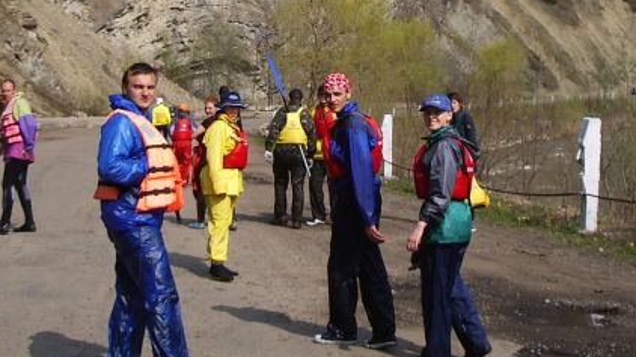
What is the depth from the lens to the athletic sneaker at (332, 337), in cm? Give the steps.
Opposite edges: (313, 336), (357, 339)
Actual size across the view ~ 28.6 cm
Size in pixels = sqrt((357 - 313)**2 + (339 - 336)**2) = 44 px
Focal length ~ 1220 px
Depth = focal length * actual size / size in pixels = 1220 * 28.6 / 44 = 793.0 cm
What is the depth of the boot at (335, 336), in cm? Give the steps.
Opposite edges: (314, 334), (357, 338)
Actual size across the view ~ 28.3 cm
Size in pixels = sqrt((357 - 314)**2 + (338 - 334)**2) = 43 px
Depth = focal length * actual size / size in pixels = 1220 * 28.3 / 43 = 802.9 cm
